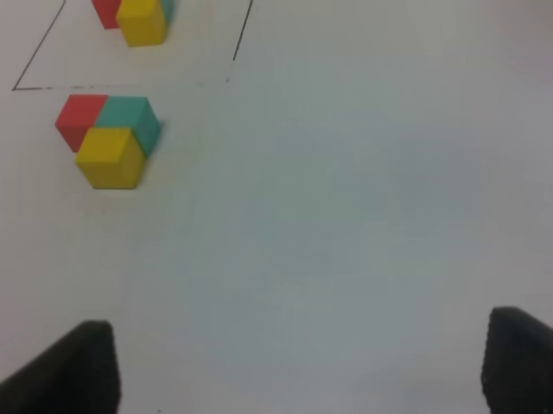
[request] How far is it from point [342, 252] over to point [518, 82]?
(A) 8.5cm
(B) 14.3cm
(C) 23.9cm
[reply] C
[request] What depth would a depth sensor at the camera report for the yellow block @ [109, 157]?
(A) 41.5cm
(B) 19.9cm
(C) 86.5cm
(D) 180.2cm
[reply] A
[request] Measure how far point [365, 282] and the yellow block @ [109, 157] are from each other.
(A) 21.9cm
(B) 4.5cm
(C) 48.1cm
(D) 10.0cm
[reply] A
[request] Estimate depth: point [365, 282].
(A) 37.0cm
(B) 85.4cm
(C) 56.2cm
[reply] A
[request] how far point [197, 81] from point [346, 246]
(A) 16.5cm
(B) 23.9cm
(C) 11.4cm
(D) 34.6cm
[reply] B
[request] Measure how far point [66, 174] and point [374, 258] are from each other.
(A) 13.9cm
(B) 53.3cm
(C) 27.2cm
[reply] C
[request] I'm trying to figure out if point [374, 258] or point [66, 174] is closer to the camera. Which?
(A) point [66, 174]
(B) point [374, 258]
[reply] B
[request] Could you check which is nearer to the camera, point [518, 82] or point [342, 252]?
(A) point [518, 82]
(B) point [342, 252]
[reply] B
